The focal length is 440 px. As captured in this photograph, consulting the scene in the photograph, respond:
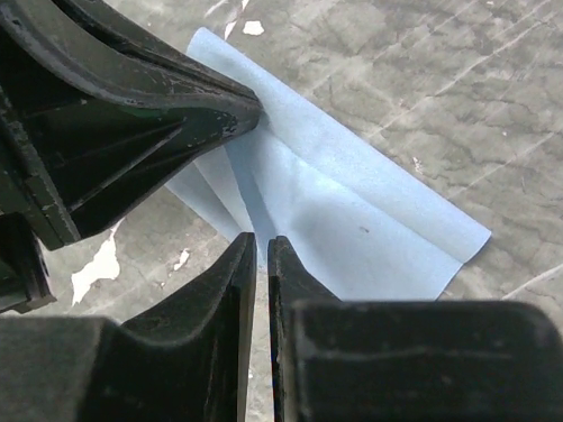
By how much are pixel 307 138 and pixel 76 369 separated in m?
0.143

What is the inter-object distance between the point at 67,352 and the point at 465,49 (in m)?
0.160

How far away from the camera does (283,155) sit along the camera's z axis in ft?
0.572

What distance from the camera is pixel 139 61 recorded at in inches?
4.54

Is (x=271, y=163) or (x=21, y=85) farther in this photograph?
(x=271, y=163)

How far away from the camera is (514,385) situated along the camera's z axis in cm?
3.7

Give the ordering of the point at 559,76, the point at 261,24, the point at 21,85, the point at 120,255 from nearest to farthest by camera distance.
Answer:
the point at 21,85
the point at 559,76
the point at 261,24
the point at 120,255

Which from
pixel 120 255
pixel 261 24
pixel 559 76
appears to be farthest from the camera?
pixel 120 255

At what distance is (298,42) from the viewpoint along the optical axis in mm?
172

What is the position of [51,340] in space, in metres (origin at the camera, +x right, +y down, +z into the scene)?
(-0.019, 0.011, 0.037)

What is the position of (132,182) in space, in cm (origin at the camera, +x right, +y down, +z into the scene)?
(-5.2, -1.0, 15.2)

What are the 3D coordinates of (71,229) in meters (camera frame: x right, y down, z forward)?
(-0.063, 0.006, 0.132)

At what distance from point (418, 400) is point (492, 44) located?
15.0 centimetres

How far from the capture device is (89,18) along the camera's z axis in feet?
0.345

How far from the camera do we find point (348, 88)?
0.549 ft

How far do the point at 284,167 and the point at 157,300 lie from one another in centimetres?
8.3

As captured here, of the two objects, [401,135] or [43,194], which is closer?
[43,194]

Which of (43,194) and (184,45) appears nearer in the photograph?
(43,194)

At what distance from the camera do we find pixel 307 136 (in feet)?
0.560

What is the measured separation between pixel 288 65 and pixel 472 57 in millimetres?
68

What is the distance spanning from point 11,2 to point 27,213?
64mm

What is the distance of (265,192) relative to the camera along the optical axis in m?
0.178

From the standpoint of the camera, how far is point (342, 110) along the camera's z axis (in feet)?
0.553
